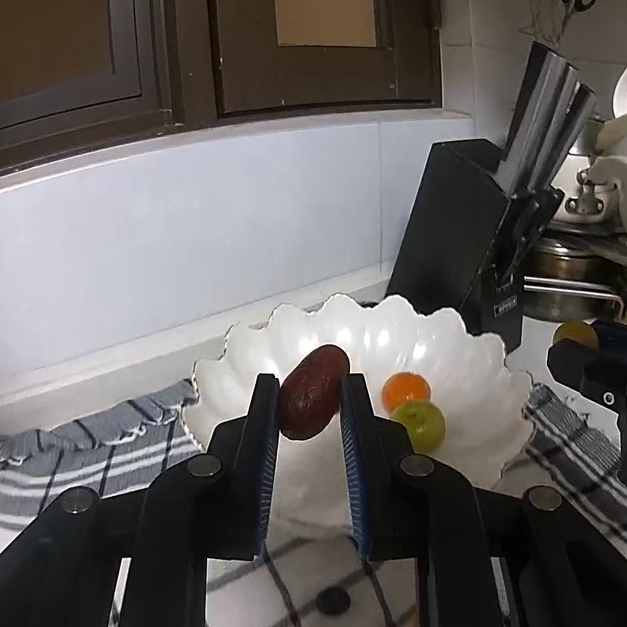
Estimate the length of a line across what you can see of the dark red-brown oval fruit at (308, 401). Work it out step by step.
Actual size ≈ 3.0 cm
Edge pixels: (298, 440), (324, 345)
Size in pixels = √((324 − 298)² + (440 − 345)²) = 98 px
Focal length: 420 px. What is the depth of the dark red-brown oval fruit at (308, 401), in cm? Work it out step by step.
Distance from the camera = focal length × actual size ÷ size in pixels = 420 × 3.0 ÷ 98 = 12.9 cm
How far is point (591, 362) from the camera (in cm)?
12.9
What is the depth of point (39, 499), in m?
0.286
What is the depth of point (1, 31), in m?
0.342
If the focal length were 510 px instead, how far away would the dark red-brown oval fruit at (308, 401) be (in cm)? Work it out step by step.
Distance from the camera = focal length × actual size ÷ size in pixels = 510 × 3.0 ÷ 98 = 15.6 cm
